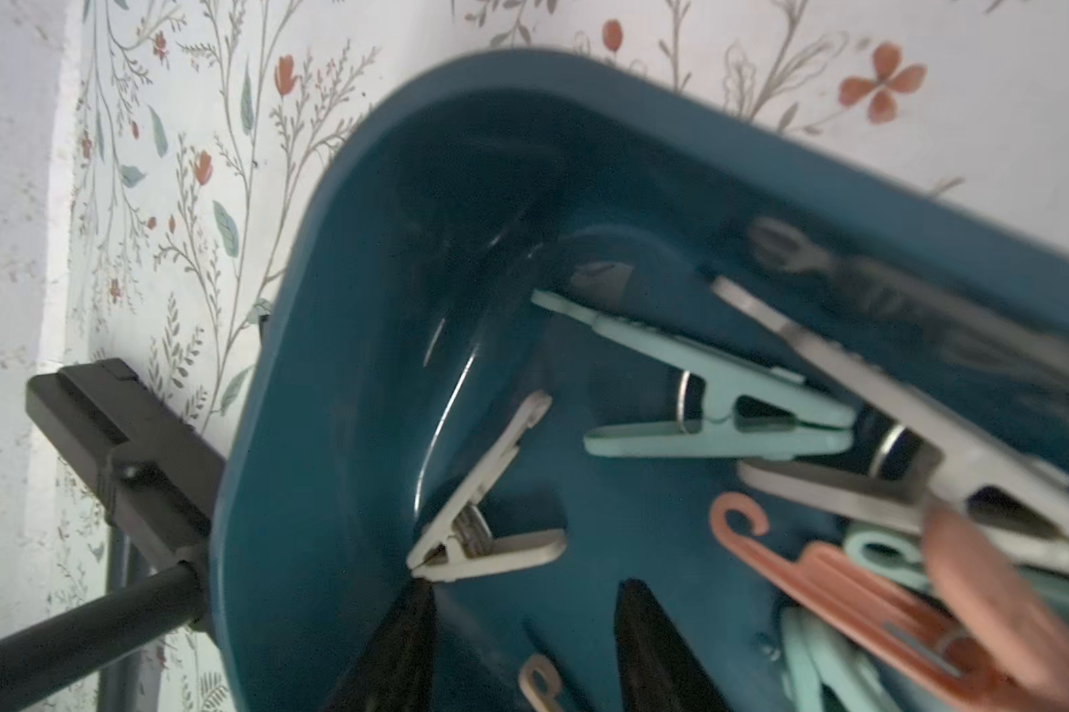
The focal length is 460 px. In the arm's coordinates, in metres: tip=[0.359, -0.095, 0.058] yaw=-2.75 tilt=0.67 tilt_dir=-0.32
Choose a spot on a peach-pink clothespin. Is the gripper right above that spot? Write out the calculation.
Peach-pink clothespin: pixel (1004, 647)
Where the gripper would land: (604, 530)
Error right in the image ~ 0.078 m
Error up in the image ~ 0.007 m (measured in the arm's xy plane; from this camera angle, the point appears below the landing spot)
Image right, in the arm's axes = (cos(yaw), sin(yaw)) = (cos(-2.75), sin(-2.75)) = (-0.924, -0.382)
Image up, in the arm's axes = (-sin(yaw), cos(yaw)) = (0.382, -0.924)
Move = error right * image right + error up * image up = 0.078 * (-0.924, -0.382) + 0.007 * (0.382, -0.924) = (-0.069, -0.036) m
New position = tip + move = (0.359, -0.095) + (-0.069, -0.036) = (0.290, -0.131) m
Distance to move = sqrt((-0.069)**2 + (-0.036)**2) = 0.078 m
Lined up (within 0.02 m)? 0.078 >= 0.02, so no
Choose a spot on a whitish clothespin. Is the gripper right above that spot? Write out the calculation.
Whitish clothespin: pixel (456, 550)
Where the gripper would land: (604, 530)
Error right in the image ~ -0.043 m
Error up in the image ~ -0.010 m
Image right, in the arm's axes = (cos(yaw), sin(yaw)) = (cos(-2.75), sin(-2.75)) = (-0.924, -0.382)
Image up, in the arm's axes = (-sin(yaw), cos(yaw)) = (0.382, -0.924)
Move = error right * image right + error up * image up = -0.043 * (-0.924, -0.382) + (-0.010) * (0.382, -0.924) = (0.036, 0.026) m
New position = tip + move = (0.359, -0.095) + (0.036, 0.026) = (0.395, -0.069) m
Distance to move = sqrt(0.036**2 + 0.026**2) = 0.044 m
Lined up (within 0.02 m)? 0.044 >= 0.02, so no
